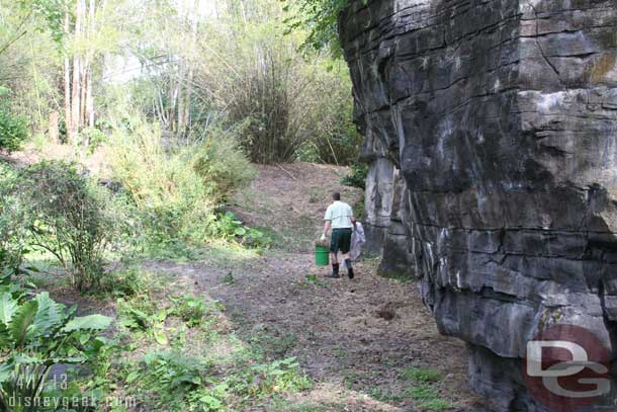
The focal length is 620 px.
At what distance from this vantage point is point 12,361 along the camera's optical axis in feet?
20.4

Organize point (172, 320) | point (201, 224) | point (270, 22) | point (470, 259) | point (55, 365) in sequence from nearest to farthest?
1. point (470, 259)
2. point (55, 365)
3. point (172, 320)
4. point (201, 224)
5. point (270, 22)

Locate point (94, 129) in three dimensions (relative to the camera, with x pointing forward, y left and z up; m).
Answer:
(17.58, 6.03, 2.17)

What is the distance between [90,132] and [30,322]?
1187 centimetres

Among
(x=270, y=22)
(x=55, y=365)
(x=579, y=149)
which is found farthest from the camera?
(x=270, y=22)

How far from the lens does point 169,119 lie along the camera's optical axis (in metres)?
21.9

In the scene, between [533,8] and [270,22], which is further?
[270,22]

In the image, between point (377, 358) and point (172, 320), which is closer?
point (377, 358)

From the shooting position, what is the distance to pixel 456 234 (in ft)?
17.7

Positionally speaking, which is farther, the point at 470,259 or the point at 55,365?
the point at 55,365

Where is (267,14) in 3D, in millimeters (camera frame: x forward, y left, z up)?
(22312, 1467, 6844)

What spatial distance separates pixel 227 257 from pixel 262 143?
9.99 m

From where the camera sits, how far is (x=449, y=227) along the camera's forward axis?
5469 millimetres

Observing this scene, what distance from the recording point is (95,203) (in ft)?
29.4

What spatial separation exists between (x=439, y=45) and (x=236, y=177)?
1111 centimetres

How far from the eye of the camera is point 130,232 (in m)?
9.19

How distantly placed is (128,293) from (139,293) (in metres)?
0.19

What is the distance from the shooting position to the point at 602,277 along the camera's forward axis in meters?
4.25

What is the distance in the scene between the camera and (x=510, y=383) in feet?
17.2

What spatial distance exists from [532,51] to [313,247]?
11631mm

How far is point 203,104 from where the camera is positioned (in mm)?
22766

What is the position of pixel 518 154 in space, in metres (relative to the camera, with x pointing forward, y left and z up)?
(4.48, -1.51, 0.37)

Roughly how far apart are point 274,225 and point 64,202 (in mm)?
8699
